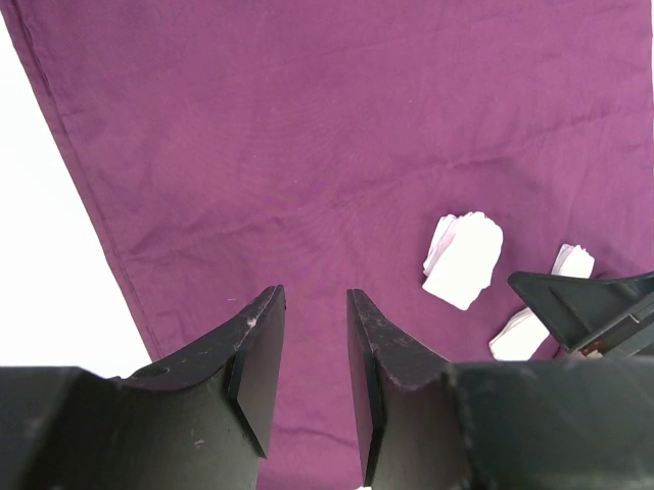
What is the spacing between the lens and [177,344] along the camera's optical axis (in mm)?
330

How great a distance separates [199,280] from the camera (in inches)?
12.86

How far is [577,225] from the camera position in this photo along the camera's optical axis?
46.3 cm

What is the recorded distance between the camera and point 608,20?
1.392 feet

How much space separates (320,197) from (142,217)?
144 millimetres

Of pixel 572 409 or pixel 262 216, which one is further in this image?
pixel 262 216

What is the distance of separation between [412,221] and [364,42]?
0.165 meters

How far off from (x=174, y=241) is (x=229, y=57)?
14.8 centimetres

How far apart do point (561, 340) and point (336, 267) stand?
19.2cm

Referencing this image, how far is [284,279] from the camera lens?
13.90 inches

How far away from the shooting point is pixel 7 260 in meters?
0.280

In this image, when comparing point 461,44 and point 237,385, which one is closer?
point 237,385

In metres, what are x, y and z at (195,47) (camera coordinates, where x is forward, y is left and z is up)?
(0.295, 0.100, 0.151)

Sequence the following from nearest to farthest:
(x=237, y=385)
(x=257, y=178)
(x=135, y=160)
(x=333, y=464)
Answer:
1. (x=237, y=385)
2. (x=135, y=160)
3. (x=257, y=178)
4. (x=333, y=464)

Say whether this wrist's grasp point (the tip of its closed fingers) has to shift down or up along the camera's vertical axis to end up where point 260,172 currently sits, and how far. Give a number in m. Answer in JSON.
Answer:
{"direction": "up", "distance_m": 0.081}

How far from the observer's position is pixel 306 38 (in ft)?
1.056

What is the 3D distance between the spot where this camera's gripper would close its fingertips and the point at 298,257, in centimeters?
20.6

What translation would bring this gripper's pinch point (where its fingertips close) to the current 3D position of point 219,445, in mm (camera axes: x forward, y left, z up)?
(-83, 13, -16)

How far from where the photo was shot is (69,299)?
298mm

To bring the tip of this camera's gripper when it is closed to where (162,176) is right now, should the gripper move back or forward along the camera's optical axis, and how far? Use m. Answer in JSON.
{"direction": "forward", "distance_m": 0.153}

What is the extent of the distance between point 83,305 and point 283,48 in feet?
0.832

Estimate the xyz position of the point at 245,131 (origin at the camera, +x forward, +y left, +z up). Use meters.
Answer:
(0.318, 0.067, 0.095)

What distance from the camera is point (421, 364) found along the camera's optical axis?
0.076 meters

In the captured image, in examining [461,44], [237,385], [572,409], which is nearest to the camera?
[572,409]

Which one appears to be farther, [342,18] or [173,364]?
[342,18]

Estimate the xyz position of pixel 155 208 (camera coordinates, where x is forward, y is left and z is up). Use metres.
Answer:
(0.304, 0.133, 0.032)
